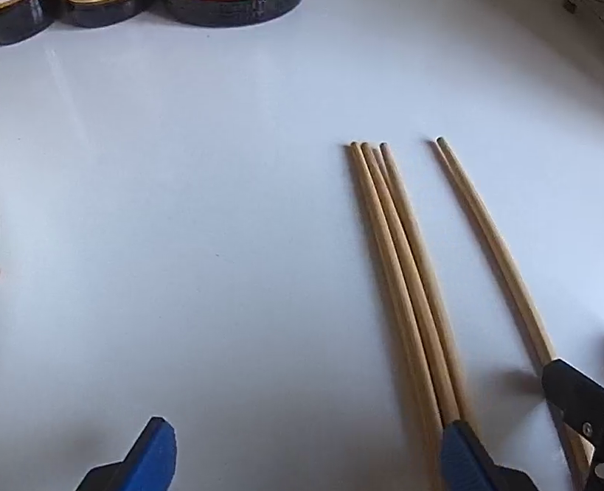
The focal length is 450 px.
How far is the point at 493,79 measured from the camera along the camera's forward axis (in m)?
0.266

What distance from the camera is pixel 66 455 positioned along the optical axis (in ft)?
0.442

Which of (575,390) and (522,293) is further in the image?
(522,293)

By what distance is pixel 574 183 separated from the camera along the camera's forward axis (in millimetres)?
226

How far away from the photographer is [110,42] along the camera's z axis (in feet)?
0.844

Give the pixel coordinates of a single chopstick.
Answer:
[487,235]

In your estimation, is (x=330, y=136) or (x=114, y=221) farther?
(x=330, y=136)

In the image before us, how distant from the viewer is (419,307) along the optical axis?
0.171m

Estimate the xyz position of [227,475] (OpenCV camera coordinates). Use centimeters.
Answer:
(-2.6, 7.8, 13.8)

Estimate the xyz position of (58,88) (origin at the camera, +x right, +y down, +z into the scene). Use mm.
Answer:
(-144, -99, 232)

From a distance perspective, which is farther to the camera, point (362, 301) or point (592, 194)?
point (592, 194)

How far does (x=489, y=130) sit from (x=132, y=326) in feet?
0.692

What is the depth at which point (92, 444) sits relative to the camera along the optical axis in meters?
0.138

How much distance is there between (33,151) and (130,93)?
0.061 metres

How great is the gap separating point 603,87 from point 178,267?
1.131 feet

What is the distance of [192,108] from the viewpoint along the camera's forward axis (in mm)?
225

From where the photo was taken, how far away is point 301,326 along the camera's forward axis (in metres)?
0.169

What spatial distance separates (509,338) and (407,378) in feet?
0.166
